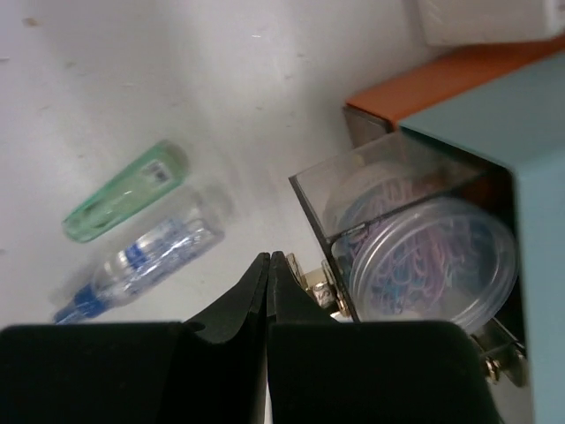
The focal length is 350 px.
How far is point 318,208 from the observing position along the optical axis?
0.456 ft

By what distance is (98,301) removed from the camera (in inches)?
8.94

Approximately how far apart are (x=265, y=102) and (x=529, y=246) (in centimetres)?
16.1

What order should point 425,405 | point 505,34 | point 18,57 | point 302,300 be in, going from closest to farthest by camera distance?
point 425,405, point 302,300, point 505,34, point 18,57

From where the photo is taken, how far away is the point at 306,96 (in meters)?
0.218

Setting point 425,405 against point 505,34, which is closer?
point 425,405

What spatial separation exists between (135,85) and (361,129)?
132 mm

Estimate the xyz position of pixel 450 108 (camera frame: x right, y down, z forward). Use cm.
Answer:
(6.8, -4.3, 14.1)

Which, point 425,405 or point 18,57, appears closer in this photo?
point 425,405

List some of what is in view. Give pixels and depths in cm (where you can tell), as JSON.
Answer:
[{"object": "green tube", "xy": [124, 193], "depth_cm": 21.2}, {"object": "blue-tipped vial", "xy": [141, 258], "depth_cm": 23.5}, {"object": "clear drawer", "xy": [371, 182]}]

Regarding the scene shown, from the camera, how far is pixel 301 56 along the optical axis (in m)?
0.207

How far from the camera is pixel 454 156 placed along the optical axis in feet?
0.395

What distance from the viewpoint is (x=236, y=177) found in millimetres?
232

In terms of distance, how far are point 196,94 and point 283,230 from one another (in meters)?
0.108

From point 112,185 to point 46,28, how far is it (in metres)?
0.088

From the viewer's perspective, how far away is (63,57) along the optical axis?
188mm

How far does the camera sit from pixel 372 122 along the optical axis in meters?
0.174

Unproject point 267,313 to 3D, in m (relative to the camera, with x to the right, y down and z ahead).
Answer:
(-0.004, 0.024, 0.084)
